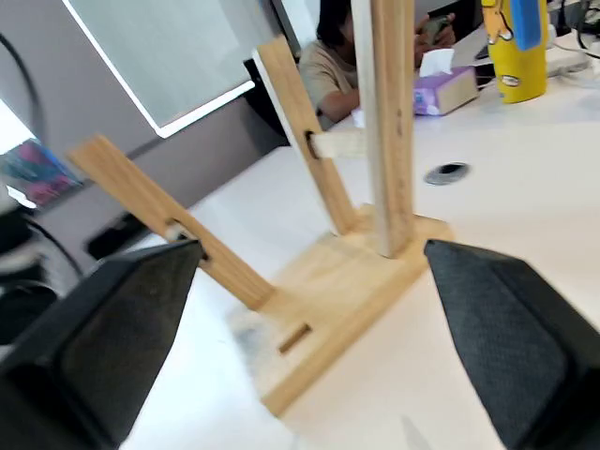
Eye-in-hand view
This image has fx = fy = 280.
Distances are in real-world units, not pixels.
The distance of pixel (x=563, y=259) from pixel (x=428, y=82) is about 51 cm.
As the crow flies, pixel (x=395, y=322) to pixel (x=359, y=54) is 20 cm.
In camera coordinates, pixel (x=359, y=54) has a depth of 18 cm.
Weighing pixel (x=395, y=322) against pixel (x=428, y=82) for camera distance, the nearer is pixel (x=395, y=322).
Of the two, pixel (x=270, y=385) and pixel (x=468, y=78), the one nearest the camera is pixel (x=270, y=385).
The range from the camera to pixel (x=428, y=78) is 61 cm.
